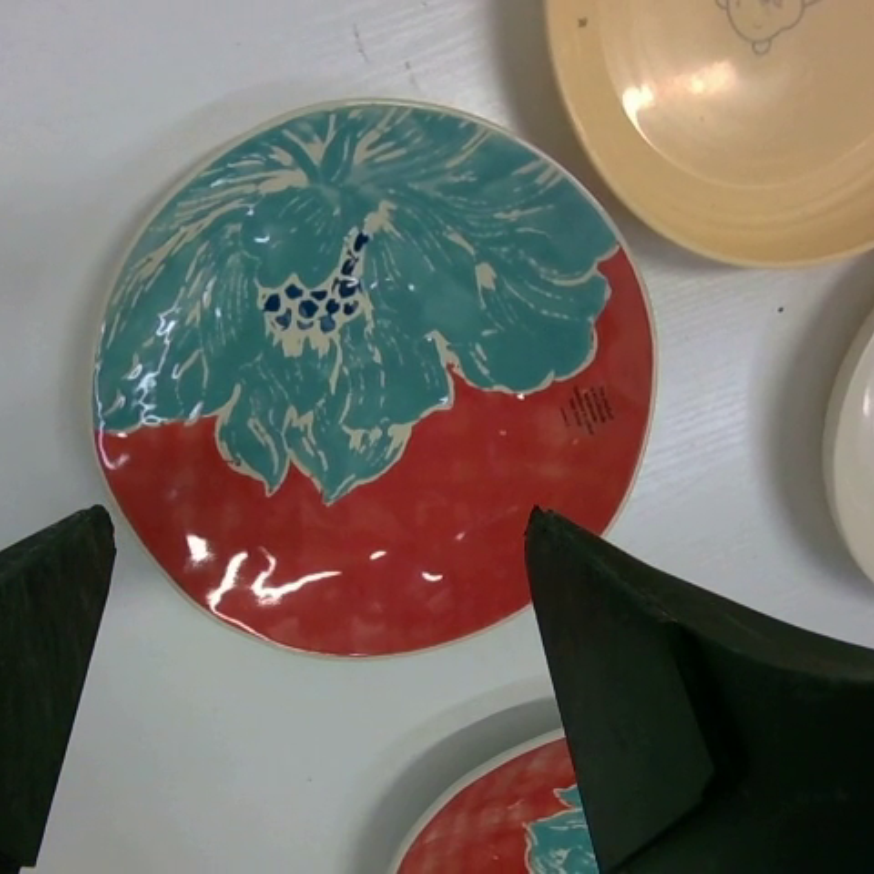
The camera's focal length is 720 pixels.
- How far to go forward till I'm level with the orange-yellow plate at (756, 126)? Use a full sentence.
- Counting only the direction the gripper points, the orange-yellow plate at (756, 126) is ahead of the jaw tips by 18.3 cm.
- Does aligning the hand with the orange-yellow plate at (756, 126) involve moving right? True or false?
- True
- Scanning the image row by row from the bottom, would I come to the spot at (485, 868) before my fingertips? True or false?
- True.
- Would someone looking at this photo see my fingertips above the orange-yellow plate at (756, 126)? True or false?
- False.
